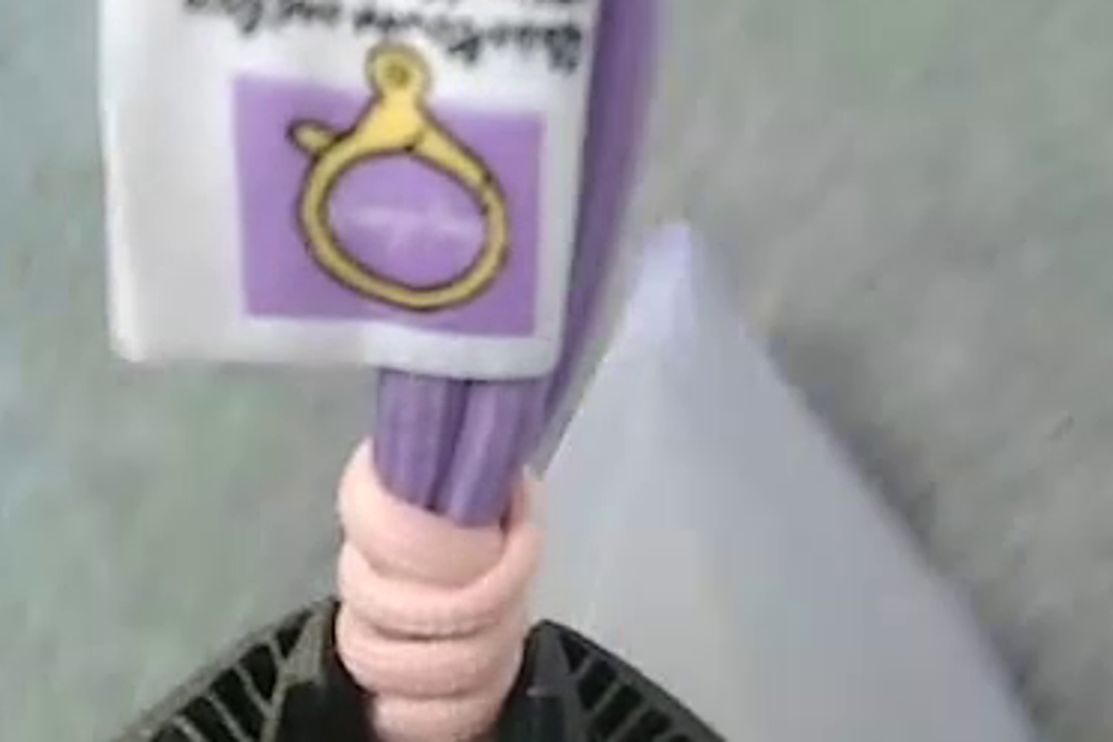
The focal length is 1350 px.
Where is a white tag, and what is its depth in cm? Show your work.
Location: (342, 76)
Endpoints: (102, 107), (580, 133)
Size in the image = sqrt((580 - 102)**2 + (133 - 107)**2) = 479 px
Physical size ~ 2.9 cm
Depth = focal length * physical size / size in the image = 1350 * 2.9 / 479 = 8.2 cm
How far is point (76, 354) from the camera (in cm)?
40.4
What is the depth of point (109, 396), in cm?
39.6
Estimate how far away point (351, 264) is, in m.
0.09
